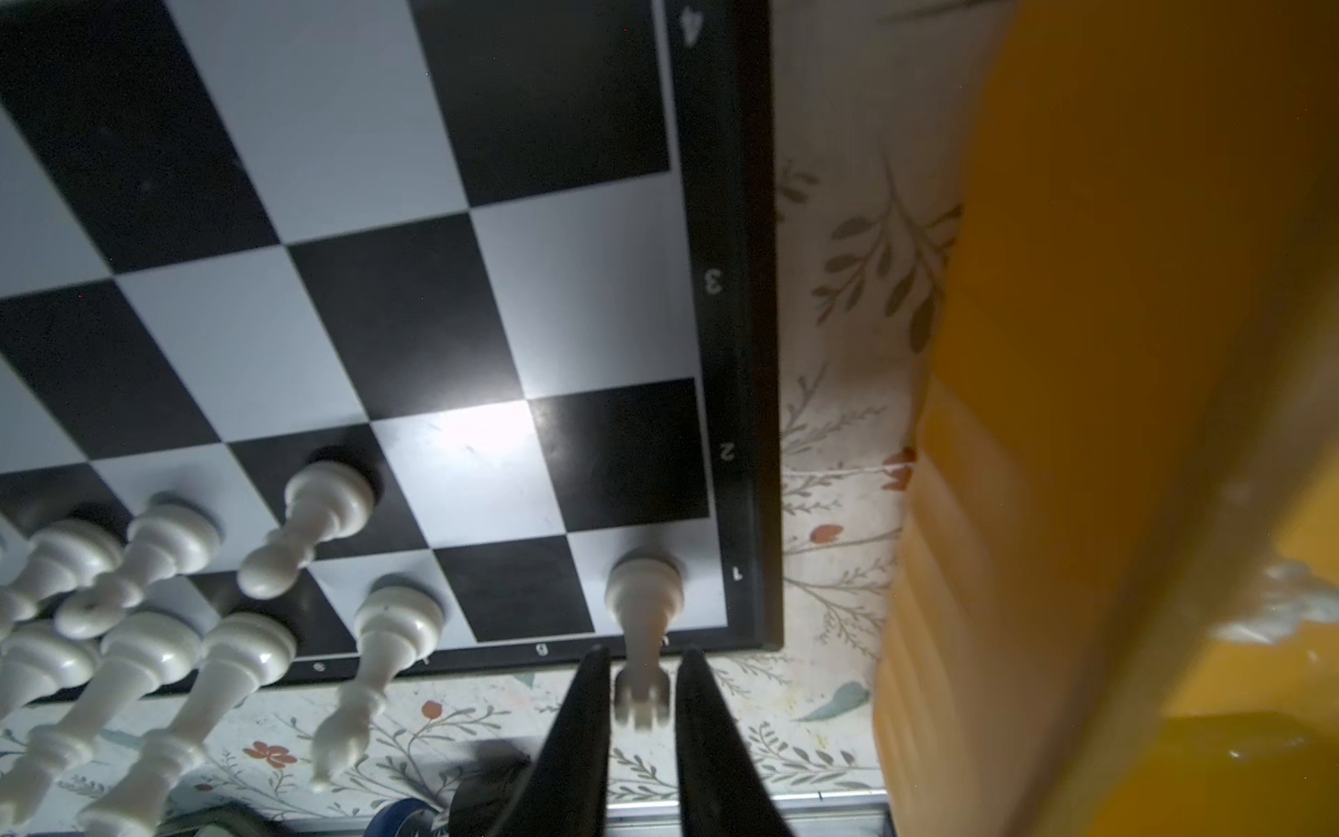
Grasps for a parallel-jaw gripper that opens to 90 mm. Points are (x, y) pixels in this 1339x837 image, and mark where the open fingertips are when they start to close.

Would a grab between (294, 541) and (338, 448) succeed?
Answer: Yes

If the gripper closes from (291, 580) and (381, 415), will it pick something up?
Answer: Yes

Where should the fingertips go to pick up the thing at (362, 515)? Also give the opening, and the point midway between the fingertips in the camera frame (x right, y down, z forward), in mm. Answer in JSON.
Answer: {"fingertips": [[223, 442], [411, 567]], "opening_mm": 41, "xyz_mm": [-65, 19, 94]}

